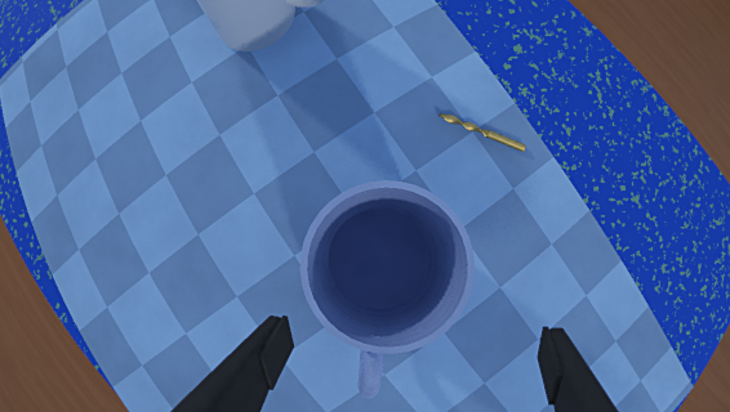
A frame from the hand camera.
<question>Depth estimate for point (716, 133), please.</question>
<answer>912 mm</answer>
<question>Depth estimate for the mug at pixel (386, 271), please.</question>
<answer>267 mm</answer>
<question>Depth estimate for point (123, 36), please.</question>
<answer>288 mm</answer>
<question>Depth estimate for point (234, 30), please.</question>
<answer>253 mm</answer>
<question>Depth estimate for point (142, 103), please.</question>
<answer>282 mm</answer>
